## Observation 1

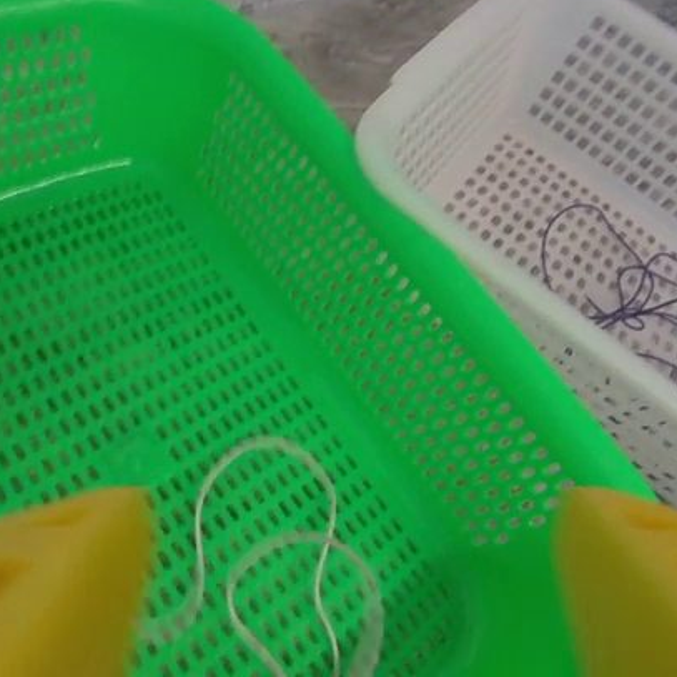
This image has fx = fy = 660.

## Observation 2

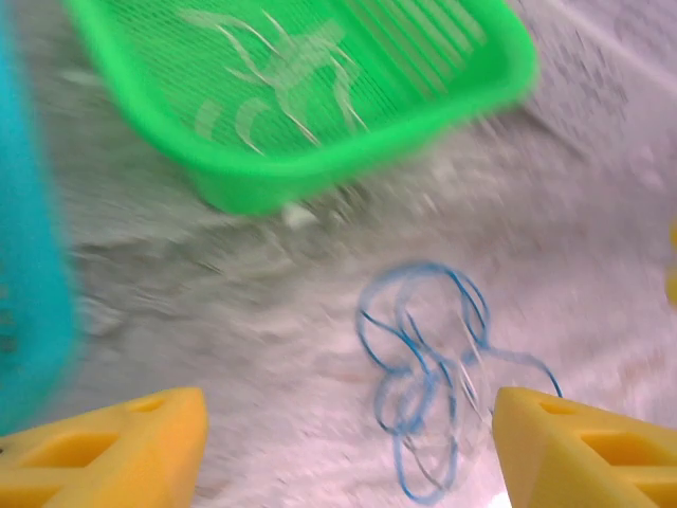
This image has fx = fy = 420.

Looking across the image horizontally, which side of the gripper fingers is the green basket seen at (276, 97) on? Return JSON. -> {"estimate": "left"}
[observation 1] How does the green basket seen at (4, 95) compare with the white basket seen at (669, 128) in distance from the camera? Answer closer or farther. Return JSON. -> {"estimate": "closer"}
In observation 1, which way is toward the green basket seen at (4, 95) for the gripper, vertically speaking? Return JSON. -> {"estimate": "up"}
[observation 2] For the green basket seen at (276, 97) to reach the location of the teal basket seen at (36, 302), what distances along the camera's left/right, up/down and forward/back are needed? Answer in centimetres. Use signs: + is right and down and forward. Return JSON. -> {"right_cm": -10.6, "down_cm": 14.6, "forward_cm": -10.9}
